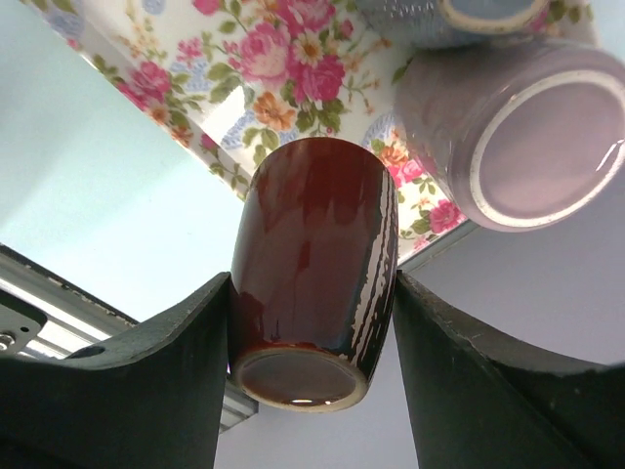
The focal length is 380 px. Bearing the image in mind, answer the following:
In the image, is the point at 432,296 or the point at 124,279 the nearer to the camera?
the point at 432,296

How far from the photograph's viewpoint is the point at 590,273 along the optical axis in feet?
0.828

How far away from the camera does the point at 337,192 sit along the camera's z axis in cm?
13.5

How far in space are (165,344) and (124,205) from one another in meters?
0.207

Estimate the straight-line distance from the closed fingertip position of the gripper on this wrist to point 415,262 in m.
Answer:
0.229

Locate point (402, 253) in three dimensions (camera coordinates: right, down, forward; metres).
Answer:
(0.063, 0.012, 0.280)

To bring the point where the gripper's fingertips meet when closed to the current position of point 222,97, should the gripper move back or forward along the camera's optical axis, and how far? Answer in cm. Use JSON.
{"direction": "forward", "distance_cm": 7.0}

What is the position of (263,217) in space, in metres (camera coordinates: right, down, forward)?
(-0.019, -0.007, 0.135)

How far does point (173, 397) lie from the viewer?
0.268 ft

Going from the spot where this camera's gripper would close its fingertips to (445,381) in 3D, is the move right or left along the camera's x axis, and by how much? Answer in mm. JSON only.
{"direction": "right", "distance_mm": 31}

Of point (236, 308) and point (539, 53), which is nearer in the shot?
point (236, 308)

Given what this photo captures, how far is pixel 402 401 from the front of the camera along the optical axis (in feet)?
0.970

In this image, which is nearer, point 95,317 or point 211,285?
point 211,285

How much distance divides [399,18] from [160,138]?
155 millimetres

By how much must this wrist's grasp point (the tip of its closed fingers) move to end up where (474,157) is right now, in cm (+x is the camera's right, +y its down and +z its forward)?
(6.7, -5.0, 1.0)

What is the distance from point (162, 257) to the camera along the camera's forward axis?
0.282 meters

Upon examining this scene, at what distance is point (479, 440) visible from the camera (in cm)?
7.1

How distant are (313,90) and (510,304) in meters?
0.205

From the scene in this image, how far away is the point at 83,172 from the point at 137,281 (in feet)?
0.303

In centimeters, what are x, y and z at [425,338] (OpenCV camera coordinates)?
(2.9, 2.7, 10.2)

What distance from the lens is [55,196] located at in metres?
0.249

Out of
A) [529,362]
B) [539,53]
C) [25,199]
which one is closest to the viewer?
[529,362]

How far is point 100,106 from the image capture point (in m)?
0.219

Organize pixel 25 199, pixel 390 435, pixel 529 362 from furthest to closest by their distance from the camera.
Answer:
pixel 390 435
pixel 25 199
pixel 529 362

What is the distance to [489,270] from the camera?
30.6cm

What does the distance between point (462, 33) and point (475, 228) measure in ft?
0.751
